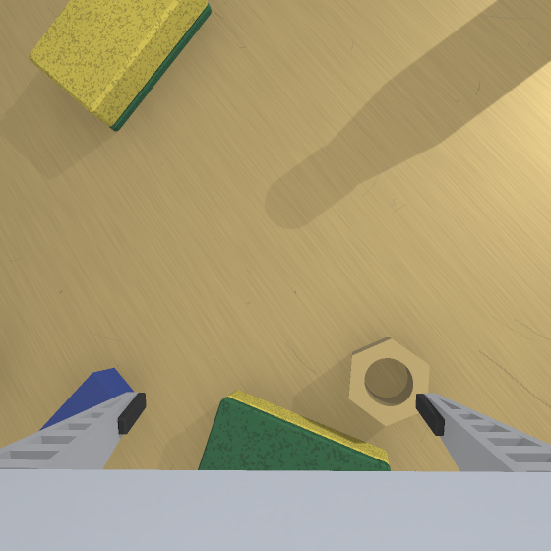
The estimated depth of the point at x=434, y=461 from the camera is 20 cm.
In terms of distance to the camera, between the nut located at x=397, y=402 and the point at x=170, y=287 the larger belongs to the point at x=170, y=287.
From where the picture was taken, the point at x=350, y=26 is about 24 cm away.
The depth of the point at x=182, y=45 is 26 cm.
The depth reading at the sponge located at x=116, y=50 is 24 cm.
